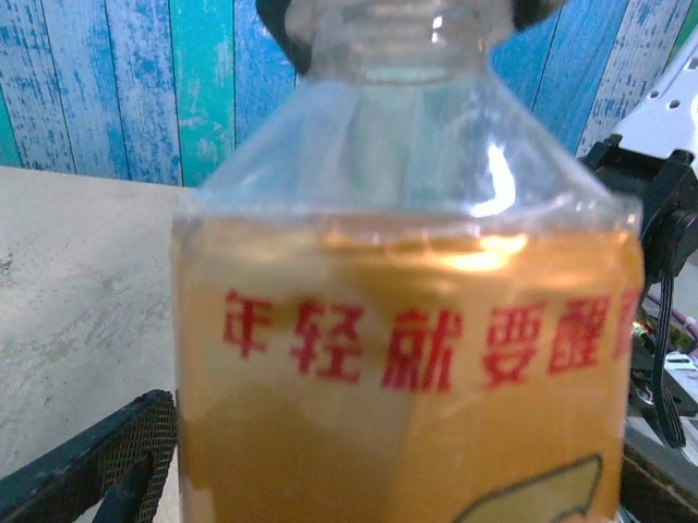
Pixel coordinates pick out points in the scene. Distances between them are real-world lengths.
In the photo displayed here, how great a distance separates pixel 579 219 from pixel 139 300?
0.336m

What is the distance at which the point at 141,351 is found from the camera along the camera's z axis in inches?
11.26

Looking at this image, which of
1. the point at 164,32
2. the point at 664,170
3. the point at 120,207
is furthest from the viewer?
the point at 164,32

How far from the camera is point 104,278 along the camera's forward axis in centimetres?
35.8

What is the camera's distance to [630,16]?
53.2cm

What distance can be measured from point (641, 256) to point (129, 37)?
0.623 m

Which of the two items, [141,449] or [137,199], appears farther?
[137,199]

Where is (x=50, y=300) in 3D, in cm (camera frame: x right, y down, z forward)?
(-23.0, 2.9, 32.2)

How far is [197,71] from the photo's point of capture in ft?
1.847

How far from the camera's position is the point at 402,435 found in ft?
0.178

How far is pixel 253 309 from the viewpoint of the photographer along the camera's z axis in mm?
57

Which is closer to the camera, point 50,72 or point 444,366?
point 444,366

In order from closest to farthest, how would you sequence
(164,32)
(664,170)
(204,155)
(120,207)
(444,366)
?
(444,366), (664,170), (120,207), (164,32), (204,155)

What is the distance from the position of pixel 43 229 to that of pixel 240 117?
0.284m

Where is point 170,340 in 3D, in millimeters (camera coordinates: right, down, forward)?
(-127, 55, 299)

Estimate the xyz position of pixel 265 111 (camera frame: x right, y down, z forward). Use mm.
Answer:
(-118, -207, 584)

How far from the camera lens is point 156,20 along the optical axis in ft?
1.761

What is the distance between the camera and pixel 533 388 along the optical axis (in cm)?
5.6

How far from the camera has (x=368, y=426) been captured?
0.180ft

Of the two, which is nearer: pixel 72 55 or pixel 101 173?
pixel 72 55

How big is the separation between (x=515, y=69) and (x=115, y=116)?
1.815 ft

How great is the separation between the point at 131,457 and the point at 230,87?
1.912 feet

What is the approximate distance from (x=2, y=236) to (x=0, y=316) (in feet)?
0.470
